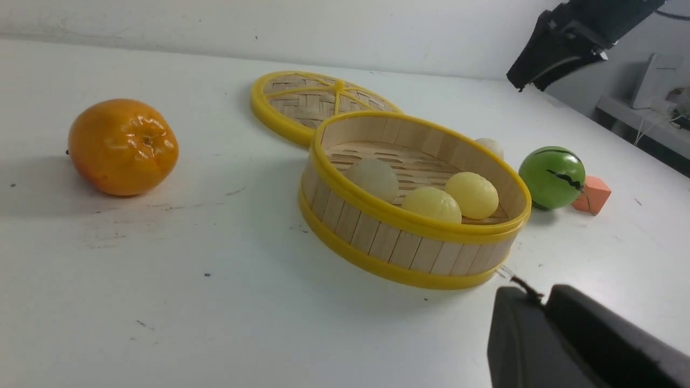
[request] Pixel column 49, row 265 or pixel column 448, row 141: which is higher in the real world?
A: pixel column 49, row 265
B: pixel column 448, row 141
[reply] B: pixel column 448, row 141
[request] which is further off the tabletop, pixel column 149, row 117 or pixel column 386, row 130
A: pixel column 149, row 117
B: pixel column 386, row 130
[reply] A: pixel column 149, row 117
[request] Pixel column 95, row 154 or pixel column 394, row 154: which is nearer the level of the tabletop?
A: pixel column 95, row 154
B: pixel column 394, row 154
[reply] B: pixel column 394, row 154
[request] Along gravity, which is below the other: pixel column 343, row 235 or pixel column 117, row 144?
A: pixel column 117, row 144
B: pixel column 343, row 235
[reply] B: pixel column 343, row 235
